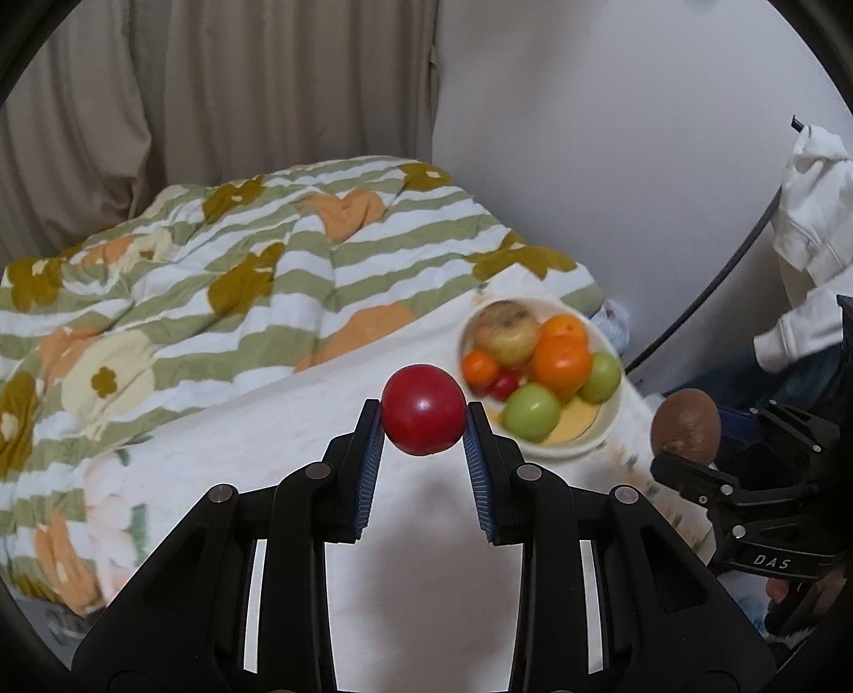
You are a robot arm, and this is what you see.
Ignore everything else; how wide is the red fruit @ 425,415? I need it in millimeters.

30mm

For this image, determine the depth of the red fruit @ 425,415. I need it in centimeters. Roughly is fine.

10cm

